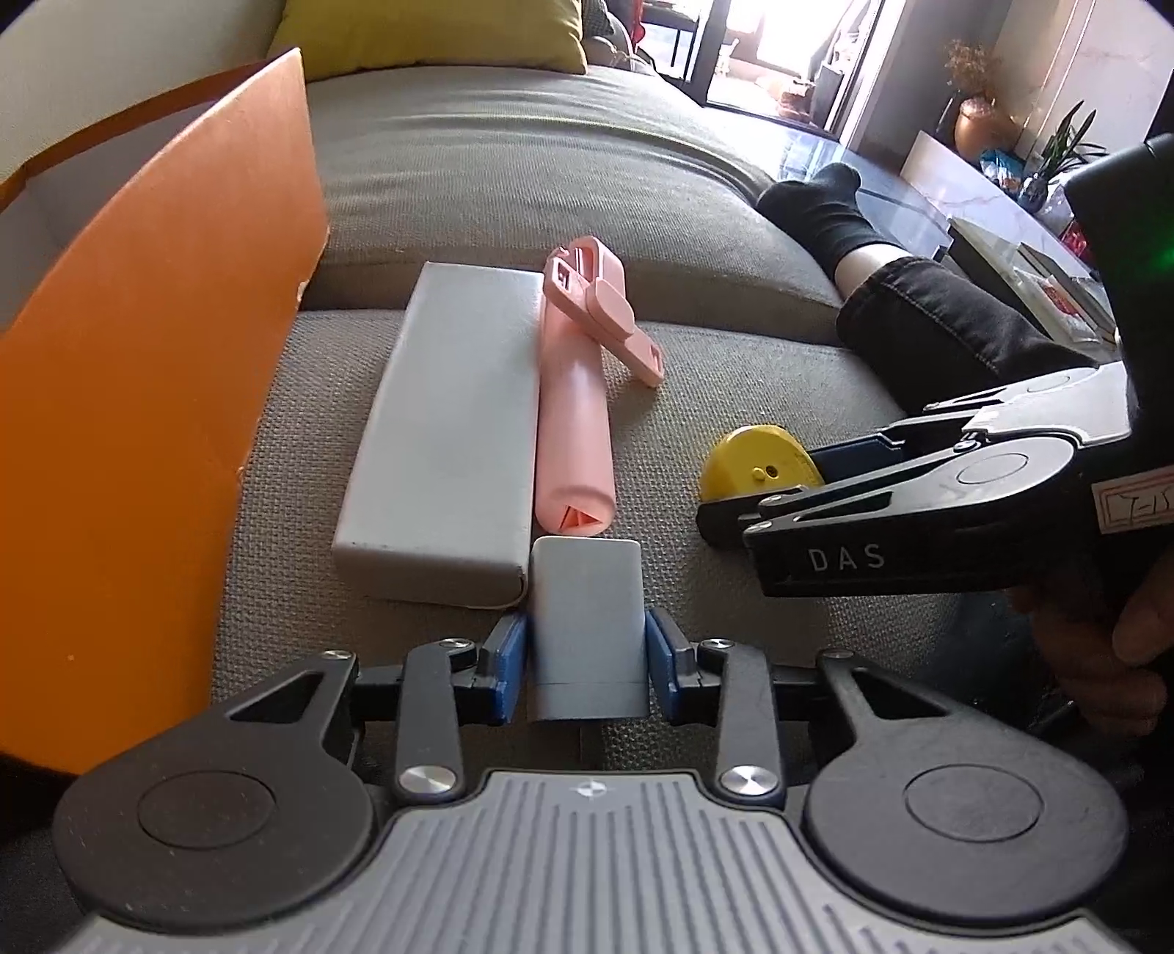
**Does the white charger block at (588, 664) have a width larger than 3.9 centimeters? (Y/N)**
N.

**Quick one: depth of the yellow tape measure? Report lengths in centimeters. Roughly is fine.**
Maybe 21 centimeters.

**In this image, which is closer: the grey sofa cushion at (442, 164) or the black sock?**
Closer: the grey sofa cushion

